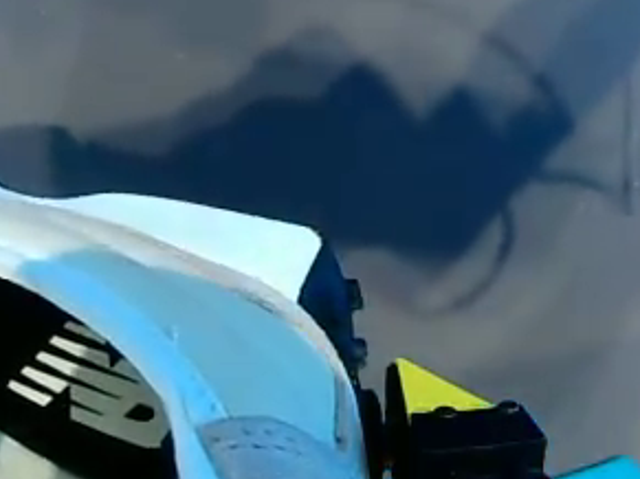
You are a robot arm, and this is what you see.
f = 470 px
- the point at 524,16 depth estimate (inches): 11.5
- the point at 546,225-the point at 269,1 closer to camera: point at 269,1
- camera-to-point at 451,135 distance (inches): 11.9
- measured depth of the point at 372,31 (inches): 11.2
